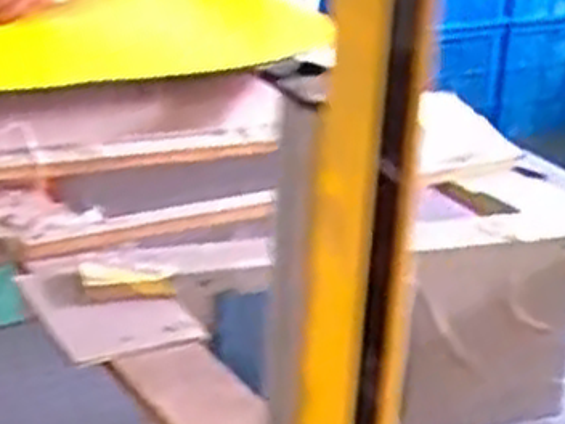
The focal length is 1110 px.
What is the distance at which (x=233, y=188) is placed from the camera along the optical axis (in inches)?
49.09

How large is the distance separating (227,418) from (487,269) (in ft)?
1.24

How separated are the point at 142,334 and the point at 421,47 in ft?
1.94

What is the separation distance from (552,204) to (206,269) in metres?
0.55

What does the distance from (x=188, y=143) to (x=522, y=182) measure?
42.1 centimetres

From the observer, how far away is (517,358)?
1.15 metres

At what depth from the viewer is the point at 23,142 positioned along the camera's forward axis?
4.382 ft

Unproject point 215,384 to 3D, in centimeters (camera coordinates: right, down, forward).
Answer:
(-5.2, 13.5, 88.4)

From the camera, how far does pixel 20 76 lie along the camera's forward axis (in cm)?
209.2

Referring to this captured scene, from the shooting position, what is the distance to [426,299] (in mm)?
1108

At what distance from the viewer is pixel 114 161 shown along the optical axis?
1.34m

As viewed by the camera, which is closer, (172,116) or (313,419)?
(313,419)

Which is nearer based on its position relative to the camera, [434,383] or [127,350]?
[127,350]

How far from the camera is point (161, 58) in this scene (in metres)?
2.16

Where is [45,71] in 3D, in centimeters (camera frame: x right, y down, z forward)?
(-43.8, -26.2, 207.3)

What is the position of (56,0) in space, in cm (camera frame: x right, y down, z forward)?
(-42.1, -39.6, 208.1)

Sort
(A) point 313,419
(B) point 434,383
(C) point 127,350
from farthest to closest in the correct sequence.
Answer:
(B) point 434,383, (C) point 127,350, (A) point 313,419

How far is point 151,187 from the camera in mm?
1309

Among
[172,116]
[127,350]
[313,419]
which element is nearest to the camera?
[313,419]

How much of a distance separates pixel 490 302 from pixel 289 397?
63.0cm

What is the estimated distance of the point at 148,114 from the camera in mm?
1691

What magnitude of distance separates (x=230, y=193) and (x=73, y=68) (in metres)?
0.97
